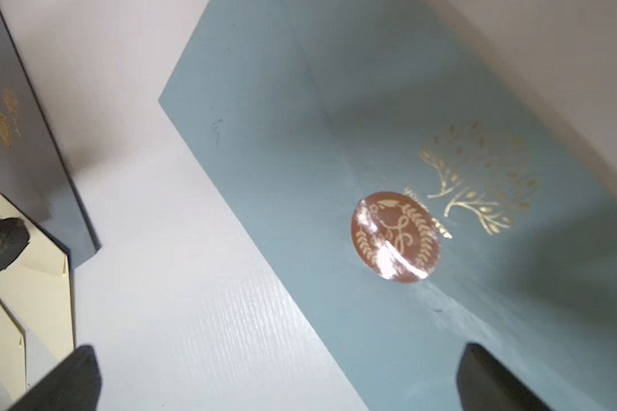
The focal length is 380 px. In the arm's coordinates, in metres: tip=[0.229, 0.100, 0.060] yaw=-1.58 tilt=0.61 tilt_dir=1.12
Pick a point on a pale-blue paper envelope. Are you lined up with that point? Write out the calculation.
Pale-blue paper envelope: at (369, 103)
Where the gripper would land if lowered vertically: (357, 272)
Gap right in the image ≈ 0.001 m
Gap up in the image ≈ 0.058 m
Image right, in the arm's axes = (cos(yaw), sin(yaw)) = (cos(-1.58), sin(-1.58)) = (-0.009, -1.000)
Image up, in the arm's axes = (-sin(yaw), cos(yaw)) = (1.000, -0.009)
Move = gap right × image right + gap up × image up = 0.001 × (-0.009, -1.000) + 0.058 × (1.000, -0.009) = (0.058, -0.002) m
Target = tip + move = (0.229, 0.100) + (0.058, -0.002) = (0.287, 0.098) m
Distance to move = √(0.058² + (-0.002)²) = 0.058 m
Lined up (within 0.02 m)? 0.058 ≥ 0.02, so no
